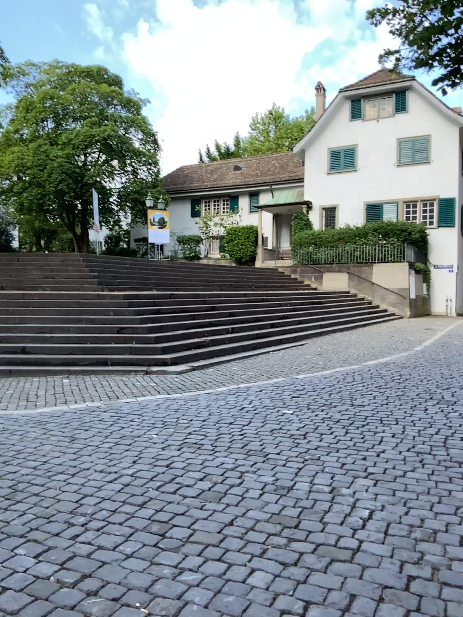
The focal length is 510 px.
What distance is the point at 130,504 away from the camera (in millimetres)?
3312

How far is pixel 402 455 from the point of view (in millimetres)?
4117

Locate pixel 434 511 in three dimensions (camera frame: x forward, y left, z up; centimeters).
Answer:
(312, -123, -125)

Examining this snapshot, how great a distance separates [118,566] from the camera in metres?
2.59

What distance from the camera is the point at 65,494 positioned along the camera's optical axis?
3.49 metres

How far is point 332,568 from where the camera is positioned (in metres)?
2.54

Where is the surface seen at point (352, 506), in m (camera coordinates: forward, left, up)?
(3.24, -0.76, -1.26)

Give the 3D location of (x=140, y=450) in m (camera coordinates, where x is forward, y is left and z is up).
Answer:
(4.43, 0.80, -1.25)

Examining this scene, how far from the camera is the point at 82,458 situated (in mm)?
4234

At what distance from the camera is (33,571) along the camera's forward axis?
2.55 meters

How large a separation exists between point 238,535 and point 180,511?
18.6 inches

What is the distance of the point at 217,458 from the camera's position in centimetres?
422

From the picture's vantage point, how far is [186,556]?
8.73ft

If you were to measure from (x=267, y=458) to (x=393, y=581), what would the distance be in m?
1.83
